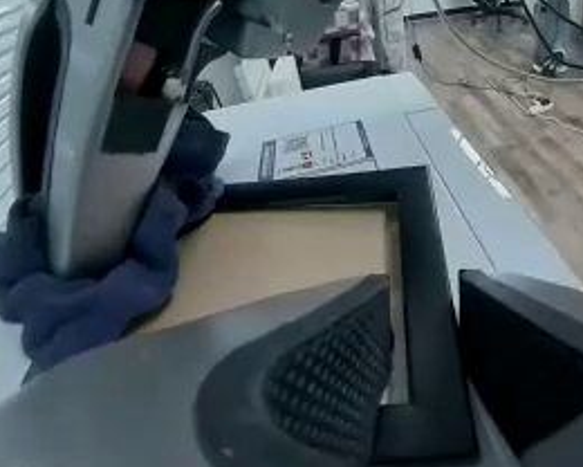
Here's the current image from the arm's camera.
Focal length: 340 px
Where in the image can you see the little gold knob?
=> not in this picture
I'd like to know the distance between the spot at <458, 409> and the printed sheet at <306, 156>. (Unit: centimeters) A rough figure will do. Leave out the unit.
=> 16
